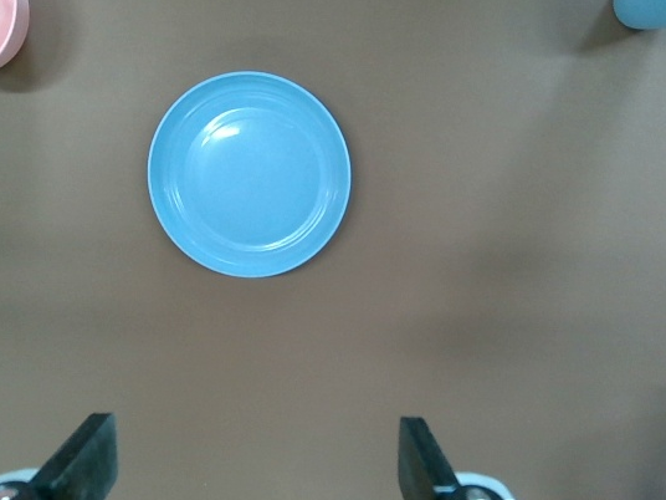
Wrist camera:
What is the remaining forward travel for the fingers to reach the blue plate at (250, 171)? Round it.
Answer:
The blue plate at (250, 171) is 34 centimetres ahead.
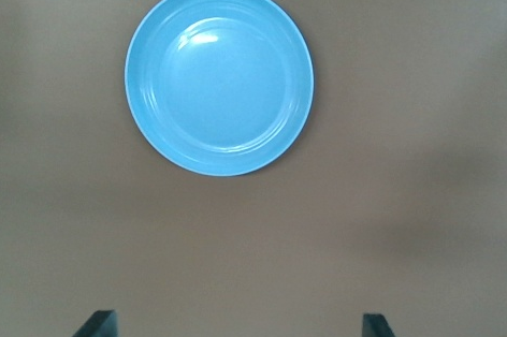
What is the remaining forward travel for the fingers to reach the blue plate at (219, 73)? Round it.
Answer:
The blue plate at (219, 73) is 30 centimetres ahead.
